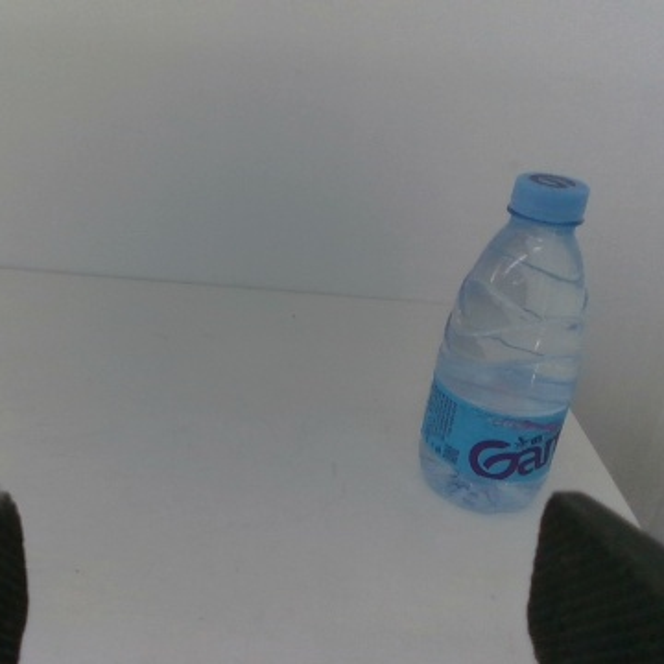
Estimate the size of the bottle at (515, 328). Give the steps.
True span ≈ 16.4 cm
Edges: (474, 510), (551, 176)
Span in pixels = √((551 − 474)² + (510 − 176)²) = 343 px
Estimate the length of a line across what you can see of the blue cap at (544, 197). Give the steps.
True span ≈ 2.9 cm
Edges: (513, 191), (585, 205)
Span in pixels = √((585 − 513)² + (205 − 191)²) = 73 px
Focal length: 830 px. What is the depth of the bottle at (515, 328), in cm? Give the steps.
Distance = focal length × true span ÷ span in pixels = 830 × 16.4 ÷ 343 = 39.7 cm
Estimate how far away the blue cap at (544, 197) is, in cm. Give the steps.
Distance = focal length × true span ÷ span in pixels = 830 × 2.9 ÷ 73 = 33.0 cm
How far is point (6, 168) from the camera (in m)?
0.60
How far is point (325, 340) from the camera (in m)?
0.58
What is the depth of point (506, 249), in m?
0.36
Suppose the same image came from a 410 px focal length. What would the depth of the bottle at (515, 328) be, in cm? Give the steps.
Distance = focal length × true span ÷ span in pixels = 410 × 16.4 ÷ 343 = 19.6 cm
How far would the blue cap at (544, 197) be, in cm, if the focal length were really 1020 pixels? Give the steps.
Distance = focal length × true span ÷ span in pixels = 1020 × 2.9 ÷ 73 = 40.5 cm
